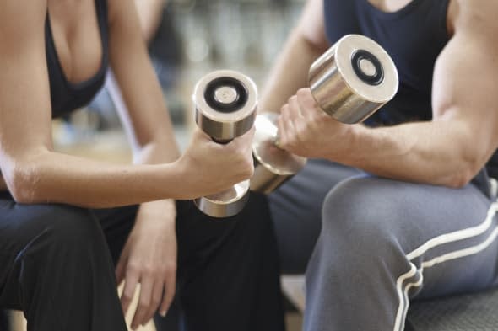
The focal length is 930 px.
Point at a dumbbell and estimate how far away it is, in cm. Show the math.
Position in the image: (336, 95)
Edges: (250, 183), (383, 50)
Size in pixels = sqrt((383 - 250)^2 + (183 - 50)^2) = 188 px
Physical size ≈ 23.5 cm
Depth = focal length * physical size / size in pixels = 930 * 23.5 / 188 = 116.2 cm
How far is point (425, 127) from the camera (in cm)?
130.7
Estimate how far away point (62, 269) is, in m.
1.153
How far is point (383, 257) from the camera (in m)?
1.203
